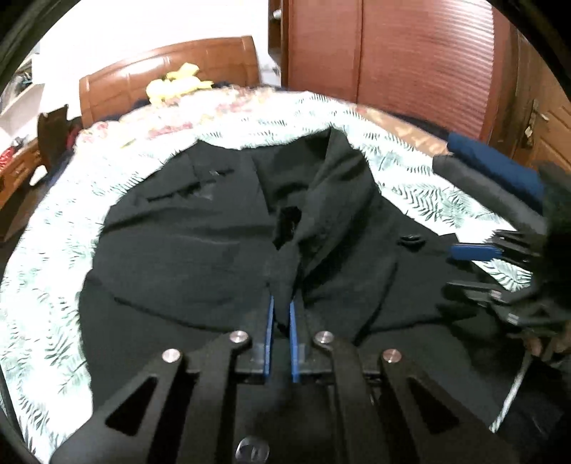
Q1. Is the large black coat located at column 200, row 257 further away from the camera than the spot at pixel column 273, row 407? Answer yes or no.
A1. Yes

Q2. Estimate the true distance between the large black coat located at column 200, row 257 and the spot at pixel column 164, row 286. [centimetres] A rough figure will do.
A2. 6 cm

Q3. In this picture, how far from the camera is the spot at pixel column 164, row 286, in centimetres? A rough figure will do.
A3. 21 cm

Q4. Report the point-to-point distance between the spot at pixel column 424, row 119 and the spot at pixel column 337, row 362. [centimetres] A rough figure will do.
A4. 97 cm

